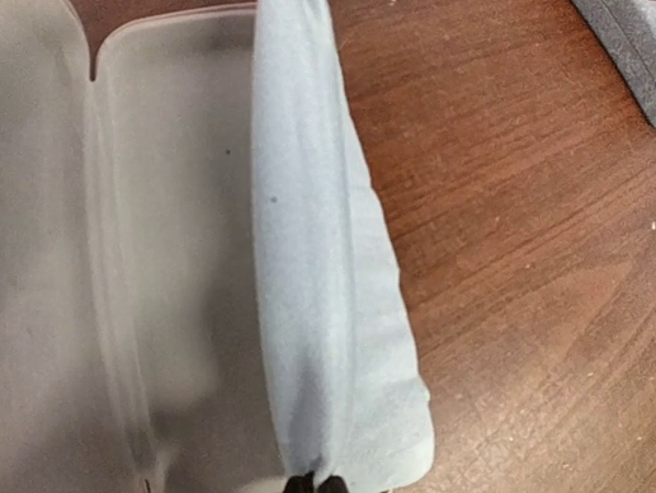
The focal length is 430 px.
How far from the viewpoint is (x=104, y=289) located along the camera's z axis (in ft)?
0.347

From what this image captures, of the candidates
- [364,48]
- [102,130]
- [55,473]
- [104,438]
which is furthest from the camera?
[364,48]

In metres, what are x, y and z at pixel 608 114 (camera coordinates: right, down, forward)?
(0.130, -0.062, 0.163)

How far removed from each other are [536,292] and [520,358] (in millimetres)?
24

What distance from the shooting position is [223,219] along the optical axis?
12.4 cm

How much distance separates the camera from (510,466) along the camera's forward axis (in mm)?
125

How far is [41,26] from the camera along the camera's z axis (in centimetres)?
9.0

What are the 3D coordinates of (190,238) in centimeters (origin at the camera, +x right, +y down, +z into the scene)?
(-4.0, -0.3, 12.0)

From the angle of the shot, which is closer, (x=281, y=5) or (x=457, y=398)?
(x=281, y=5)

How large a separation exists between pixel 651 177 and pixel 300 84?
0.580 ft

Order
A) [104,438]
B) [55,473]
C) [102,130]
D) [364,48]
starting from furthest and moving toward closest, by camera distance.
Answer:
1. [364,48]
2. [102,130]
3. [104,438]
4. [55,473]

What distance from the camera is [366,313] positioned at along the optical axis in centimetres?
10.8

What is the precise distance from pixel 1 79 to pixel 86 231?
48mm

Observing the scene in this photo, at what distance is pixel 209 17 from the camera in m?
0.123

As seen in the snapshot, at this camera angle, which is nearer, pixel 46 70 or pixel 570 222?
pixel 46 70

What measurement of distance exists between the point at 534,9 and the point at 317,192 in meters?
0.169

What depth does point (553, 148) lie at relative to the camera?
0.153 m

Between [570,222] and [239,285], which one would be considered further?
[570,222]

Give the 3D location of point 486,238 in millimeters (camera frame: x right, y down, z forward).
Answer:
(54, -3, 139)

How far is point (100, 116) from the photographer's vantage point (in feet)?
0.368

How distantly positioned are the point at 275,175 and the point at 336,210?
1.4 centimetres

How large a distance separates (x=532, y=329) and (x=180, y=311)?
4.56 inches

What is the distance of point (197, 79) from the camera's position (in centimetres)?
13.1
